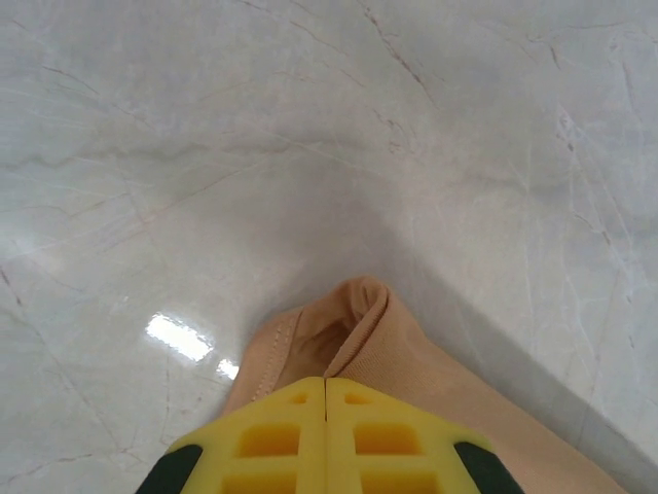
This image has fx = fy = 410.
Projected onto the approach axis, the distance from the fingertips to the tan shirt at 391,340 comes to 2.8 centimeters.
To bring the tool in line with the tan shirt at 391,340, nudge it right.
